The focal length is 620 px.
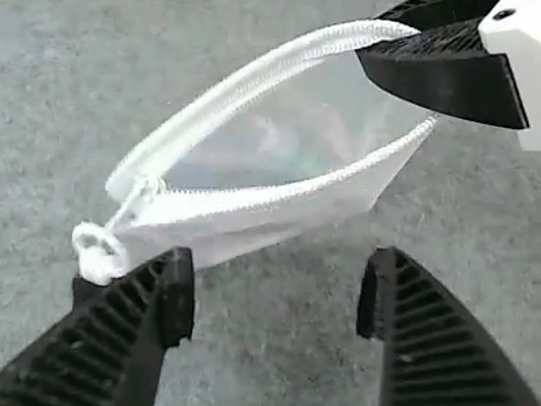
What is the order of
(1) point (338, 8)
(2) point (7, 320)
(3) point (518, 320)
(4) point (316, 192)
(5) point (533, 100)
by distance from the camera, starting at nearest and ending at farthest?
(5) point (533, 100)
(4) point (316, 192)
(2) point (7, 320)
(3) point (518, 320)
(1) point (338, 8)

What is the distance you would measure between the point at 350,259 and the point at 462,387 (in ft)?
1.12

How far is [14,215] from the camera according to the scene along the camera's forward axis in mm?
385

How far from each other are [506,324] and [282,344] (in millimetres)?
162

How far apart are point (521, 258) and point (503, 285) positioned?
32 millimetres

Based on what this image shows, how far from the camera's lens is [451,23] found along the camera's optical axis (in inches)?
8.61

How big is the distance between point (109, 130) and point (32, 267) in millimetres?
120

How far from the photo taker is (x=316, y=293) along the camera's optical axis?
1.363 feet

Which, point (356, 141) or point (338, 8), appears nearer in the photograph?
point (356, 141)

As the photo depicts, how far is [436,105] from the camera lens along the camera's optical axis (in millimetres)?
194

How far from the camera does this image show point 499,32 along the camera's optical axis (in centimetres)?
16.5

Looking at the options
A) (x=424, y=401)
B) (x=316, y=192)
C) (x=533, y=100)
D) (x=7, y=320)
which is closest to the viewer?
(x=424, y=401)

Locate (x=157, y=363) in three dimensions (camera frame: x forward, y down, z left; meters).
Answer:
(0.120, 0.031, 0.022)

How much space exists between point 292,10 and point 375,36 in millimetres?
379

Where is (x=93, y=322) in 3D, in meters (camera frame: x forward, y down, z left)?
(0.108, 0.021, 0.031)

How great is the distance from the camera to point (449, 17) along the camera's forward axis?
217 mm

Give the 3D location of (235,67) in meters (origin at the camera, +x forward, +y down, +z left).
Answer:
(0.511, -0.114, 0.029)

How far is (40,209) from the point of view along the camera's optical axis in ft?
1.29

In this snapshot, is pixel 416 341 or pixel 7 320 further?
pixel 7 320

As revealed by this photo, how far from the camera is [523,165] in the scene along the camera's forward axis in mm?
535

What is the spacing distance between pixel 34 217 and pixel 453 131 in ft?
1.14

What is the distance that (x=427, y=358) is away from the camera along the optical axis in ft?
0.34

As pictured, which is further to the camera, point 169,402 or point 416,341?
point 169,402
